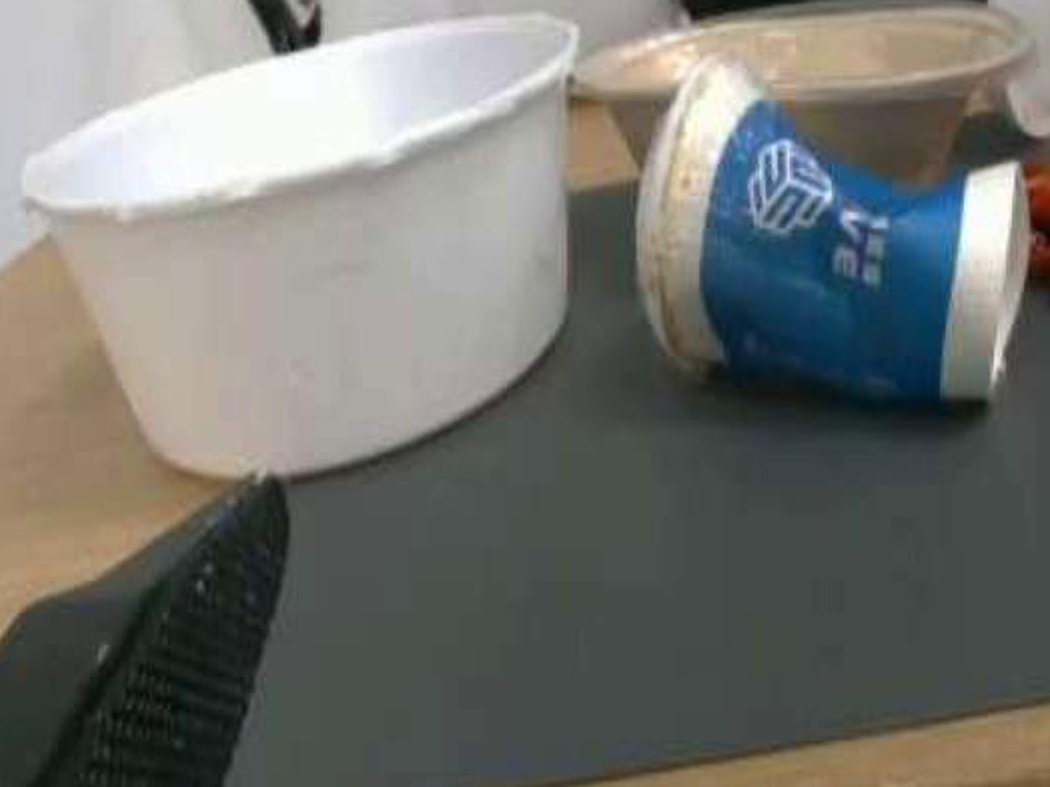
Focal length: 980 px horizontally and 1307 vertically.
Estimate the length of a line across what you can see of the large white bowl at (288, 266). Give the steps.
True size: about 17.9 cm
Edge pixels: (96, 324), (562, 184)
Size in the image = sqrt((562 - 96)^2 + (324 - 184)^2) = 487 px
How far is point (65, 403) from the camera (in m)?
0.478
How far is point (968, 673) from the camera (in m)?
0.232
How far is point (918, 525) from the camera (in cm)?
27.9
